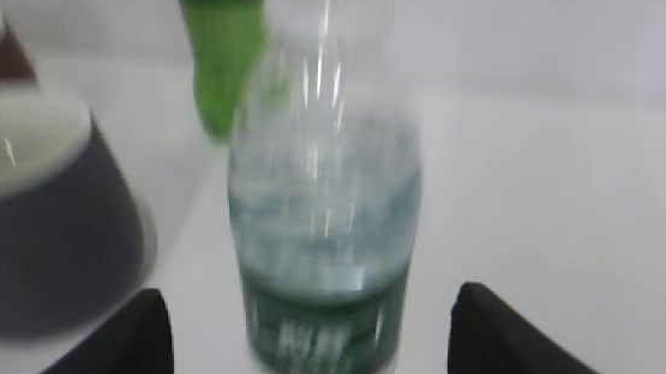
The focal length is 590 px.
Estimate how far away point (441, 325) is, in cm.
24.3
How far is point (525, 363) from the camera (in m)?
0.089
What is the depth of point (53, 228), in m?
0.207
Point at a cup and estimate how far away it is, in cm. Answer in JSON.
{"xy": [39, 241], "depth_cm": 20.5}
